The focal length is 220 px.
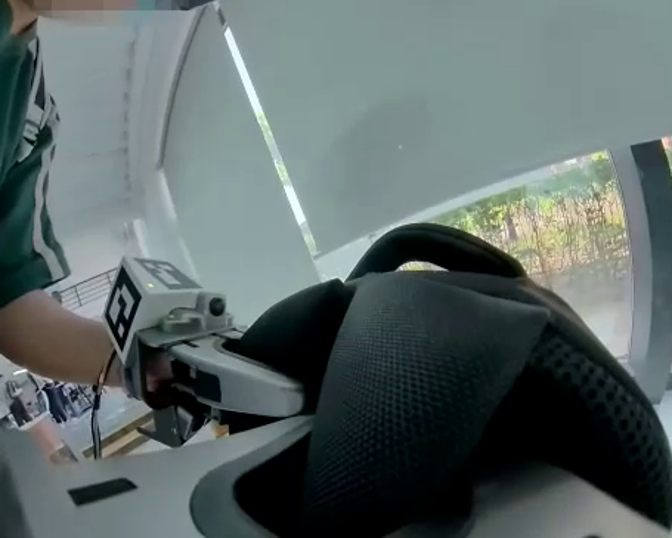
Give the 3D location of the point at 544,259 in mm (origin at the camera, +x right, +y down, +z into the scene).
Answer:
(555, -45, 479)

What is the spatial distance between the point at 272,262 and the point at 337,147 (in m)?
0.599

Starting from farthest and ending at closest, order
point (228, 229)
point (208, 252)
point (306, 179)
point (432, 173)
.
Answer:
point (208, 252)
point (228, 229)
point (306, 179)
point (432, 173)

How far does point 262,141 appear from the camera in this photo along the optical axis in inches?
33.40

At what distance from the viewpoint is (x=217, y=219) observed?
1370 mm

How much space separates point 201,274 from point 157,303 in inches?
88.61

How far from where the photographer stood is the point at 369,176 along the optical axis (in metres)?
0.584

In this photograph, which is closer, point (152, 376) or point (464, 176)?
point (152, 376)

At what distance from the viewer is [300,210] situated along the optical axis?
2.621ft

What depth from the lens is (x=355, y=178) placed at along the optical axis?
2.020ft

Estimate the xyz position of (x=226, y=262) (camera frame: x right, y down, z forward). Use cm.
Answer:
(-73.7, -5.8, 144.5)

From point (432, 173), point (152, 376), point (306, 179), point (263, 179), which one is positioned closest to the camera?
point (152, 376)

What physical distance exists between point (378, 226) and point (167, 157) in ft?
8.523

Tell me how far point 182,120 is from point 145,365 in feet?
7.063

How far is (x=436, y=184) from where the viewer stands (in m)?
0.476

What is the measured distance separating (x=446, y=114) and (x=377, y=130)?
6.90 inches

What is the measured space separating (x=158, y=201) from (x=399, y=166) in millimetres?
2913

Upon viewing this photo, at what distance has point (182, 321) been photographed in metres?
0.143

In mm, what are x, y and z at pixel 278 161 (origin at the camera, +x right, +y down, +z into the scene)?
(-214, -407, 813)

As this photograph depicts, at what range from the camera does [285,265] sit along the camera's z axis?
3.140ft

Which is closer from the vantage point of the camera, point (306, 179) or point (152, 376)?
point (152, 376)

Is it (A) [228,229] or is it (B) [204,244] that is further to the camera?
(B) [204,244]

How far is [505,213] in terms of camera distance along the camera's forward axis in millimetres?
509
